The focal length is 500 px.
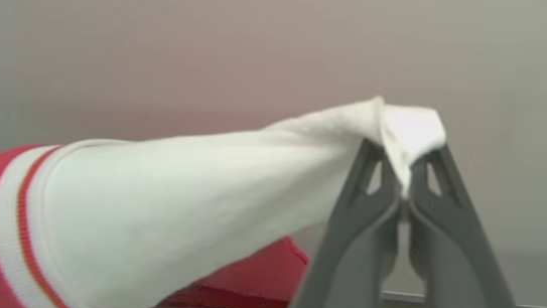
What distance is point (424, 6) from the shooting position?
0.297 meters

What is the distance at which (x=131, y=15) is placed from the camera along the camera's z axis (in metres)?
0.363

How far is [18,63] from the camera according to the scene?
428mm

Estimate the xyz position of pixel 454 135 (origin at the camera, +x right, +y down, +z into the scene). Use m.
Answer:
(0.140, -0.013, 0.369)

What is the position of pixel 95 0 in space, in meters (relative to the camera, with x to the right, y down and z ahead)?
(-0.120, -0.106, 0.361)

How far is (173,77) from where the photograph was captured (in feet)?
1.304

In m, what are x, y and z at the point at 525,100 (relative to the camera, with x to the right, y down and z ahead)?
(0.181, -0.037, 0.330)

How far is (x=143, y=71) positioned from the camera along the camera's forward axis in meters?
0.400

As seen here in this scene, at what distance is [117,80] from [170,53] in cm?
5.8

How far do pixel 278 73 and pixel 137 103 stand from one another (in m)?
0.126

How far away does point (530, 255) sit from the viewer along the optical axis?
0.453m

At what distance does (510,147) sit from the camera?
36.5cm

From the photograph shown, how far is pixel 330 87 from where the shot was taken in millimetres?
365

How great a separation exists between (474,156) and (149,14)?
26.6 centimetres

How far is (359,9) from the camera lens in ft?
1.023
